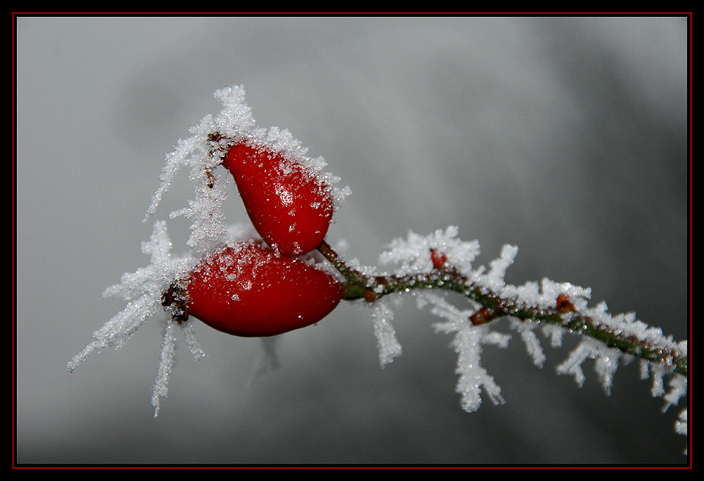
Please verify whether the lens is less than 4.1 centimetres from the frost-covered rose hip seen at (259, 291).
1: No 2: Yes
1
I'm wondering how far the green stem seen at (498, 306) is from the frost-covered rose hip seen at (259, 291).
3 centimetres
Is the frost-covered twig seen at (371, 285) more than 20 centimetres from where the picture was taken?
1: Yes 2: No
2
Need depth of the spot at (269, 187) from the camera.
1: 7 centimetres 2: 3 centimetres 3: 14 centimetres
1
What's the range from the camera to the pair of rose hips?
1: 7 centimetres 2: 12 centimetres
1
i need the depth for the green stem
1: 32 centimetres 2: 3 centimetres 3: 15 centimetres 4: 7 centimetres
4
